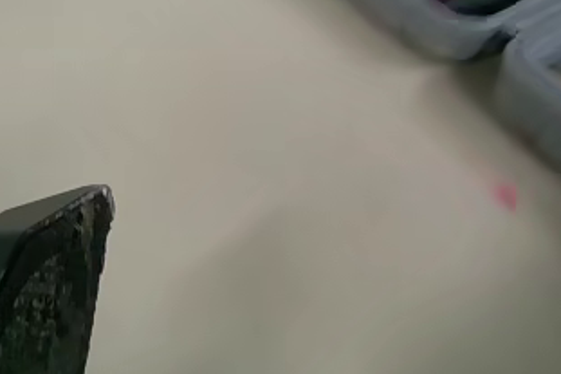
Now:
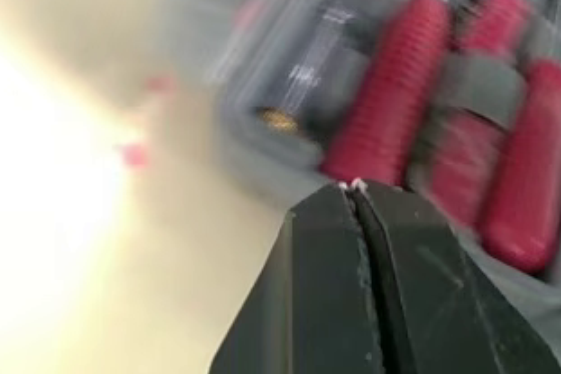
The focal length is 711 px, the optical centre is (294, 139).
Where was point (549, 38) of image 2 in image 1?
out of view
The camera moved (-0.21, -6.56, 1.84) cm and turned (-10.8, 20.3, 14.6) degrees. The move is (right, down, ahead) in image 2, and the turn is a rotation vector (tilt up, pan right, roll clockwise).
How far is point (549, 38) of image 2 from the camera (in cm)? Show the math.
Match in image 1: out of view, so can't triangulate
Estimated depth ≈ 28.0 cm
